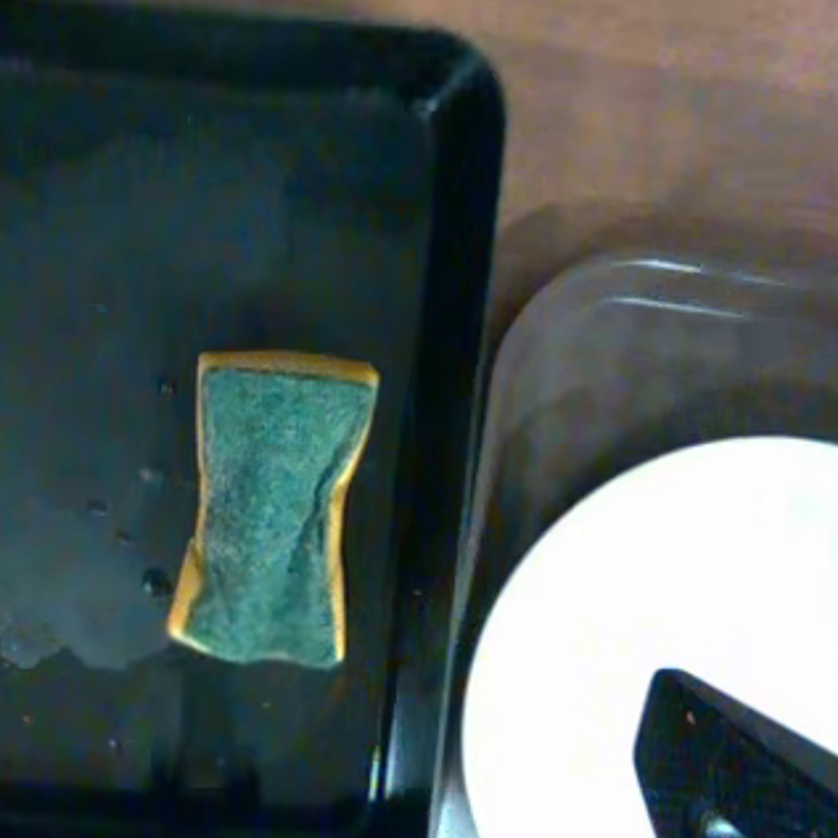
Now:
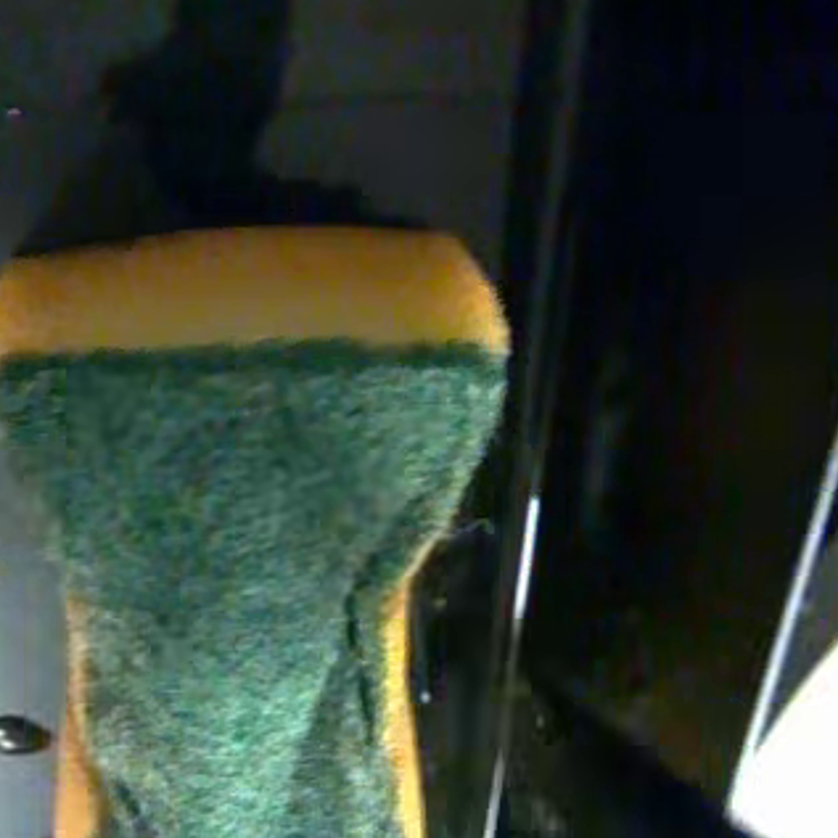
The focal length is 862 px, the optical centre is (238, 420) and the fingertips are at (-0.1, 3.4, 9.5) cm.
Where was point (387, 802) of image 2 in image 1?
[326, 579]
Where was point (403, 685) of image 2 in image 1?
[337, 537]
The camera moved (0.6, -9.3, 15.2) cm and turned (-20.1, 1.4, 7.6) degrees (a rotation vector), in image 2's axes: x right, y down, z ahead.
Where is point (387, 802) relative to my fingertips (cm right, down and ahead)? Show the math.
Same point in image 1: (326, 579)
Lens distortion: small
Corrected for the turn = (326, 579) rotated by (20.1, -1.4, -7.6) degrees = (305, 263)
Parallax in y = 263 − 802 = -539 px
Pixels from centre = 263 − 420 = -157 px
Depth = (focal length × move down − pixels from centre × move ahead) / parallax = (862 × (-9.3) − (-157) × 15.2) / (-539) = (-8016.6 − (-2386.4)) / (-539) = -5630.2 / (-539) = 10.4 cm
Right of the camera = (x − centre x) × depth / focal length = (387 − 238) × 10.4 / 862 = 1.8 cm
Down from the camera = (y − centre y) × depth / focal length = (802 − 420) × 10.4 / 862 = 4.6 cm
Offset = (right, down, depth) − fingertips = (1.8, 4.6, 10.4) − (-0.1, 3.4, 9.5) = (1.9, 1.2, 0.9) cm
Is that point where the fingertips would close? maybe
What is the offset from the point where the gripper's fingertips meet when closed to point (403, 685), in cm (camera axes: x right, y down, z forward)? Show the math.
Same point in image 1: (337, 537)
Lens distortion: small
Corrected for the turn = (337, 537) rotated by (20.1, -1.4, -7.6) degrees = (311, 219)
Parallax in y = 219 − 685 = -466 px
Pixels from centre = 219 − 420 = -201 px
Depth = (focal length × move down − pixels from centre × move ahead) / parallax = (862 × (-9.3) − (-201) × 15.2) / (-466) = (-8016.6 − (-3055.2)) / (-466) = -4961.4 / (-466) = 10.6 cm
Right of the camera = (x − centre x) × depth / focal length = (403 − 238) × 10.6 / 862 = 2.0 cm
Down from the camera = (y − centre y) × depth / focal length = (685 − 420) × 10.6 / 862 = 3.3 cm
Offset = (right, down, depth) − fingertips = (2.0, 3.3, 10.6) − (-0.1, 3.4, 9.5) = (2.1, -0.1, 1.1) cm
Is that point where the fingertips would close? maybe
